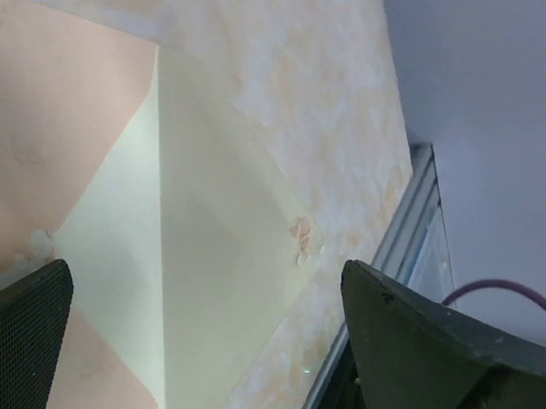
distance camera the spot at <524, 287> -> 0.596 meters
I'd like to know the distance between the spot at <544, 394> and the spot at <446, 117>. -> 0.498 meters
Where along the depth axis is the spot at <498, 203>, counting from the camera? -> 0.559 meters
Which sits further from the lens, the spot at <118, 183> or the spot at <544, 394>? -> the spot at <118, 183>
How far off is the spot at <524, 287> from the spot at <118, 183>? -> 0.562 meters
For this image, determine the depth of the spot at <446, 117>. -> 0.529 meters
